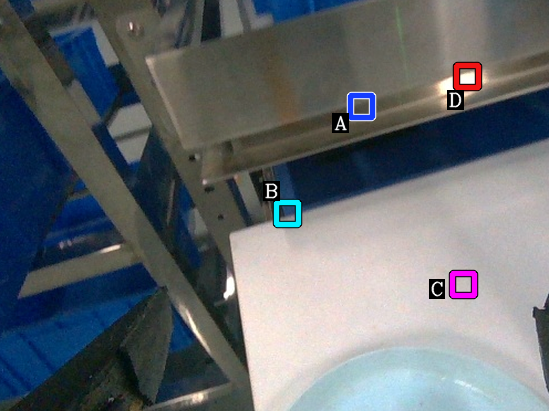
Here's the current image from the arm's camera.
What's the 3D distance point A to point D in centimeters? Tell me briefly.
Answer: Best guess: 8.7 centimeters.
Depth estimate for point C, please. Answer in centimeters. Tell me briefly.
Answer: I'd estimate 32.2 centimeters.
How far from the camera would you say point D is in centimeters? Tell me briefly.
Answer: That's 34.2 centimeters.
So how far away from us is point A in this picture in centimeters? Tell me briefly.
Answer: Roughly 35.1 centimeters from the viewpoint.
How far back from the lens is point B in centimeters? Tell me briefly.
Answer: I'd say 47.4 centimeters.
